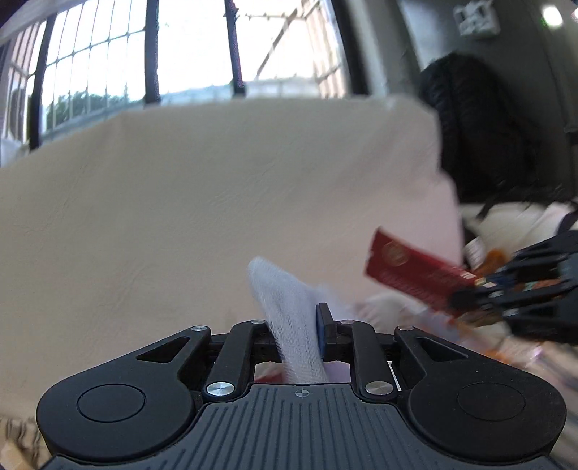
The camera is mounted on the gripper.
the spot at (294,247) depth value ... 42cm
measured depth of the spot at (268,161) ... 42cm
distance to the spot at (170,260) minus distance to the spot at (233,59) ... -44cm
